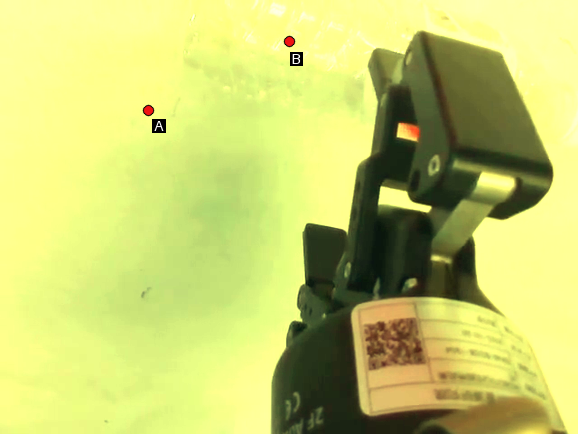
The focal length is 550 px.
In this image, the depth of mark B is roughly 245 mm.
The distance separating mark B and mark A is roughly 121 mm.
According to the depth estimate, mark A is 331 mm from the camera.
